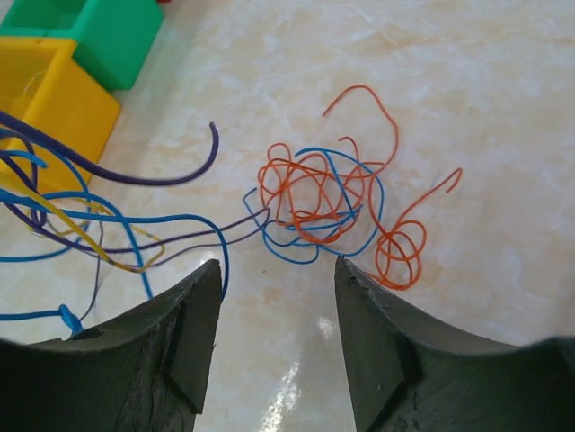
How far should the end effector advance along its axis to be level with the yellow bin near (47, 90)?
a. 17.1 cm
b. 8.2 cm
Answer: a. 17.1 cm
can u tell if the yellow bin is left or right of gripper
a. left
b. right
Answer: a. left
